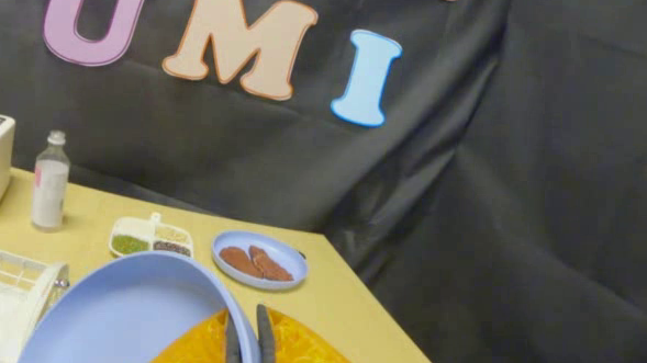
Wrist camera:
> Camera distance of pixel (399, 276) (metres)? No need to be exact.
About 1.14 metres
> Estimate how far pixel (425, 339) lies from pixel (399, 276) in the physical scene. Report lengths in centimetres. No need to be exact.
About 26 centimetres
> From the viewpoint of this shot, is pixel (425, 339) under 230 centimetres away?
Yes
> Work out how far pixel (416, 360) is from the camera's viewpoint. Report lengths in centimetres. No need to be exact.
About 54 centimetres
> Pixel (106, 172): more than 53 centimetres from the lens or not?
Yes
